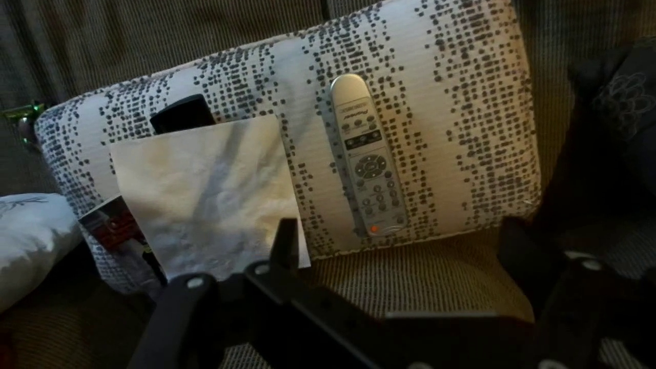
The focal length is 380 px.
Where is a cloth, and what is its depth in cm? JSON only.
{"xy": [210, 195], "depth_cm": 37.8}
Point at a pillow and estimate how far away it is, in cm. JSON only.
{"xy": [461, 154], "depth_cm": 37.6}
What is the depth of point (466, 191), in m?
0.390
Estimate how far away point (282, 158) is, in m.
0.373
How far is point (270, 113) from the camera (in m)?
0.373
